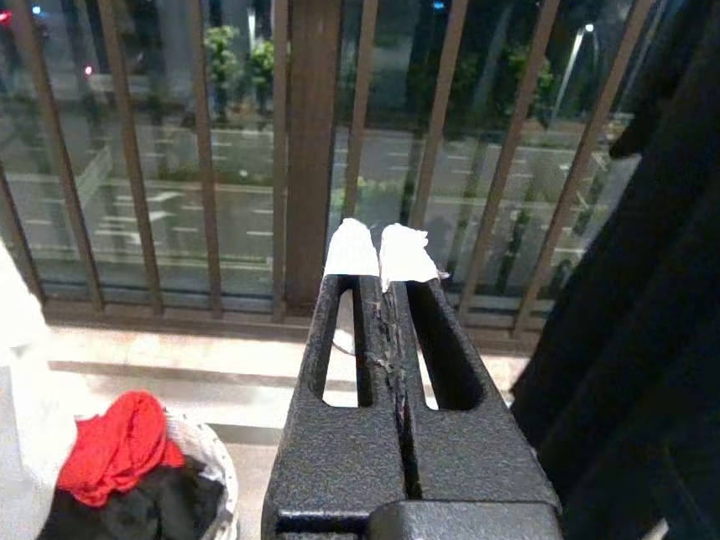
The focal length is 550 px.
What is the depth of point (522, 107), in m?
0.838
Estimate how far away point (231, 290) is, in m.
1.134
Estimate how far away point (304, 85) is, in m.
0.823
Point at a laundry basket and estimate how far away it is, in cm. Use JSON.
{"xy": [195, 437], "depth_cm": 86.3}
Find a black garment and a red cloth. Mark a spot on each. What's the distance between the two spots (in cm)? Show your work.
Black garment: at (153, 518), depth ≈ 79.6 cm
Red cloth: at (123, 447), depth ≈ 84.5 cm
Offset across the image ≈ 10.8 cm
Depth offset = 84.5 − 79.6 = 4.9 cm
Total distance = √(offset across the image² + depth offset²) = √(10.8² + 4.9²) = 11.9 cm
